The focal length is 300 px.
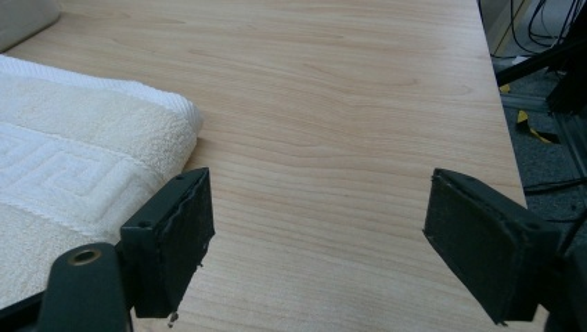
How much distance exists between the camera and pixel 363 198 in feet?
0.578

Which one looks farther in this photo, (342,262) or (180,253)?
(342,262)

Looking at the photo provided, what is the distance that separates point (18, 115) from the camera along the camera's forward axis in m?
0.176

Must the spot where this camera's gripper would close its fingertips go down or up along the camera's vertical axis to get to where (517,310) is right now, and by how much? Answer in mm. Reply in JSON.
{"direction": "down", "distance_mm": 23}

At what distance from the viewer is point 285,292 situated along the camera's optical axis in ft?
0.470

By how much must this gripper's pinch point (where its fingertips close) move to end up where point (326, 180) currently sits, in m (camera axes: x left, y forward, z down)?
(-0.012, 0.073, 0.000)

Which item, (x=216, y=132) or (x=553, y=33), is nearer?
(x=216, y=132)

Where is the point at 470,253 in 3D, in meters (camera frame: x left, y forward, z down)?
(-0.046, 0.077, 0.022)

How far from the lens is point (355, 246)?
0.515 ft

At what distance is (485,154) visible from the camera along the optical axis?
0.195 meters

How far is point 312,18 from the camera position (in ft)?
1.059

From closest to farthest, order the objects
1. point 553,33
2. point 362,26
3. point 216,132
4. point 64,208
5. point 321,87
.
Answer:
point 64,208, point 216,132, point 321,87, point 362,26, point 553,33

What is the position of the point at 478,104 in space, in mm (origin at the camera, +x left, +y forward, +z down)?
(-141, 226, -47)

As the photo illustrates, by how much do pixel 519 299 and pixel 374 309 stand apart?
0.082 meters

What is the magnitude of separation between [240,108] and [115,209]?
11.9cm

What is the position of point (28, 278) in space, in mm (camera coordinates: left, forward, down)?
(103, 117, 44)

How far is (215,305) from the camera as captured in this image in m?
0.141

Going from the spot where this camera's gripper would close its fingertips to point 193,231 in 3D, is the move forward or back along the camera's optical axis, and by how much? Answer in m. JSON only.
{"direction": "back", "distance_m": 0.031}

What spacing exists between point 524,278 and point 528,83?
1449mm

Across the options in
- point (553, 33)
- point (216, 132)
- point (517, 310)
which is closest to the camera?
point (517, 310)

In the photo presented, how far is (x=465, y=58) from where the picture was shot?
0.873 feet

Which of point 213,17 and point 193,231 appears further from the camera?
point 213,17

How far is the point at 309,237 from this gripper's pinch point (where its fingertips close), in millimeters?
57

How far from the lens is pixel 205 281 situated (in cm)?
14.8

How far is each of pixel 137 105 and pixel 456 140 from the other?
20.4cm

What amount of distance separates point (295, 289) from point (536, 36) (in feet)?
5.262

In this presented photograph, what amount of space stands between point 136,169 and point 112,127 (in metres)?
0.032
